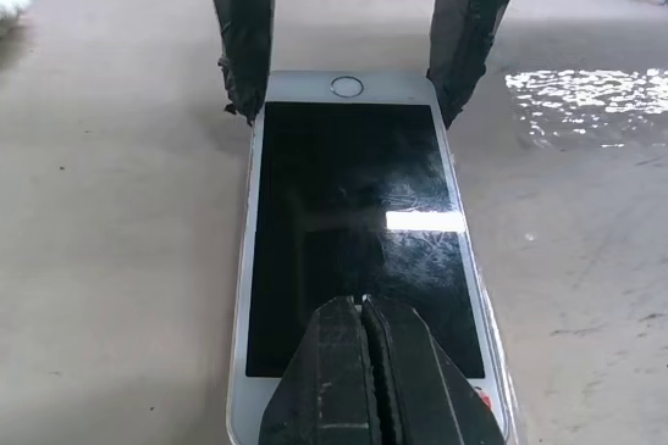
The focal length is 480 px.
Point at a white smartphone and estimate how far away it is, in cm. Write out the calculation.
Pixel: (354, 213)
Opposite edges: (240, 267), (469, 244)
Apparent size = sqrt((469 - 240)^2 + (267 - 244)^2) = 230 px
Actual size ≈ 5.7 cm
Depth = focal length * actual size / apparent size = 480 * 5.7 / 230 = 11.9 cm
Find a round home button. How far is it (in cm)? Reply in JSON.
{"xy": [343, 85], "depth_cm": 14.8}
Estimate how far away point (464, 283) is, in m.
0.113
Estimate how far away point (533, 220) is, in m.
0.138
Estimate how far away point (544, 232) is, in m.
0.135
